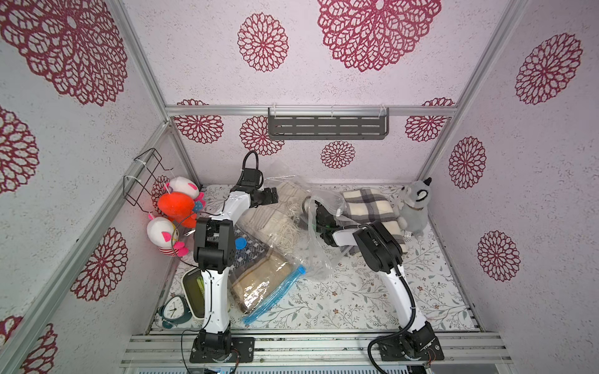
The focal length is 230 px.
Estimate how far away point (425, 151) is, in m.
1.128
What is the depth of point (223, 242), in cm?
58.7
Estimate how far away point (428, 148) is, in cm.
111.2
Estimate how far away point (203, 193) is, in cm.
120.8
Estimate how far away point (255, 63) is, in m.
0.828
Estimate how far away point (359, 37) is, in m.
0.770
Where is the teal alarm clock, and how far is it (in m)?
(177, 310), 0.796 m
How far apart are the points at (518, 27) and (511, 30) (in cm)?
1.7
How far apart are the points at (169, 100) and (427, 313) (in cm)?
127.2
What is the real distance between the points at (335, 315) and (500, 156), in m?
0.778
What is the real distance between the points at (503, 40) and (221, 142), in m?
1.099
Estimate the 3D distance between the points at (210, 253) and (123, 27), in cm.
76.2
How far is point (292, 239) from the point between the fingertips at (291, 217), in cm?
11.3
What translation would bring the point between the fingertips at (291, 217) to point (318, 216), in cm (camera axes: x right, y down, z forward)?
11.0, -1.3, -15.8
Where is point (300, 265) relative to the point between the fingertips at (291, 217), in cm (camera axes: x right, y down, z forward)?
4.2, 17.9, -16.5
